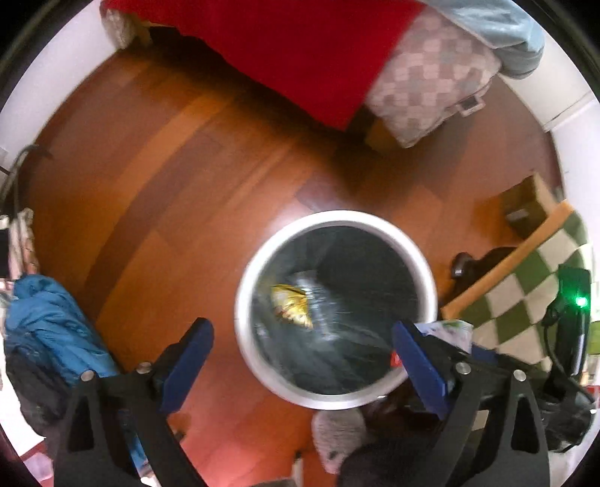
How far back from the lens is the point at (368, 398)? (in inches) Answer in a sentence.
From the viewpoint of this photo, the point at (368, 398) is 9.2 inches away.

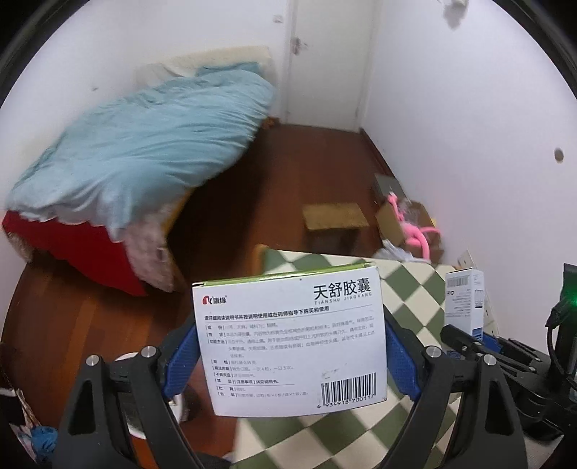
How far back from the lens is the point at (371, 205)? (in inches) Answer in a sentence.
From the viewpoint of this photo, the point at (371, 205) is 52.3 inches away.

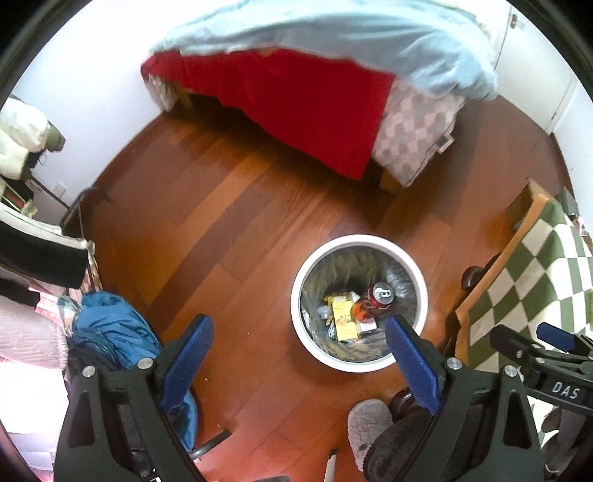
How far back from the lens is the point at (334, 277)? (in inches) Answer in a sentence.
From the viewpoint of this photo, the point at (334, 277) is 20.3 inches away.

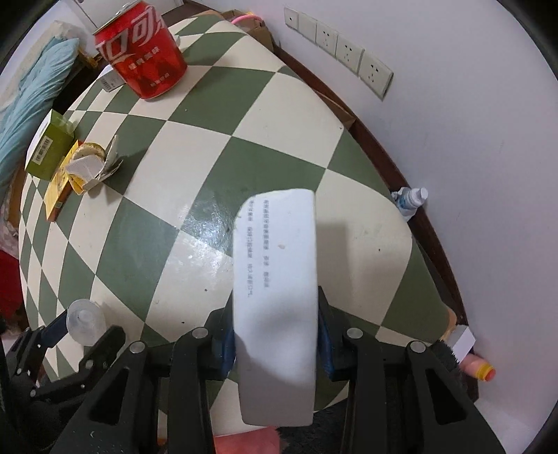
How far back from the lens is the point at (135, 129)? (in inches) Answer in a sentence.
From the viewpoint of this photo, the point at (135, 129) is 6.2 inches away.

